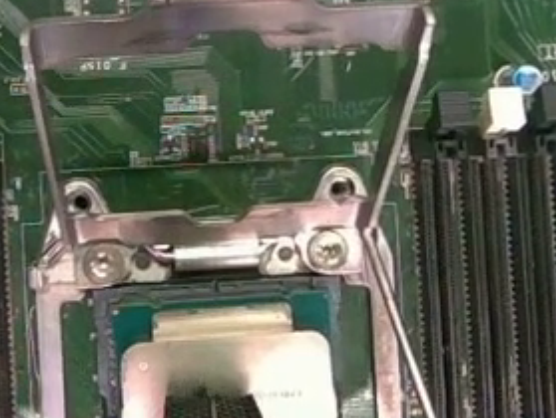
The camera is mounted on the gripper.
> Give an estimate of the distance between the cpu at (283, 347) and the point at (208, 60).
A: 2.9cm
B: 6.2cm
B
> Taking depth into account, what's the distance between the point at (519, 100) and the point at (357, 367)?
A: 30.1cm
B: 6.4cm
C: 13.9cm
B
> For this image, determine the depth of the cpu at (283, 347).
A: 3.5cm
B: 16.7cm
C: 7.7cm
B
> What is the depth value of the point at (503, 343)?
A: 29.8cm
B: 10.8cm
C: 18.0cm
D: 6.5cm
C
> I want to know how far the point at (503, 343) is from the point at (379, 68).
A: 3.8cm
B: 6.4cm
B
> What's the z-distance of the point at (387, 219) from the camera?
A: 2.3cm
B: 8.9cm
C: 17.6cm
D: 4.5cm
C
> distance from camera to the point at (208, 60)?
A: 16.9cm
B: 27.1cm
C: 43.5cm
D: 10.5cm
A
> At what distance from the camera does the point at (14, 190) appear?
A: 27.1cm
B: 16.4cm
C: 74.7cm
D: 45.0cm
B
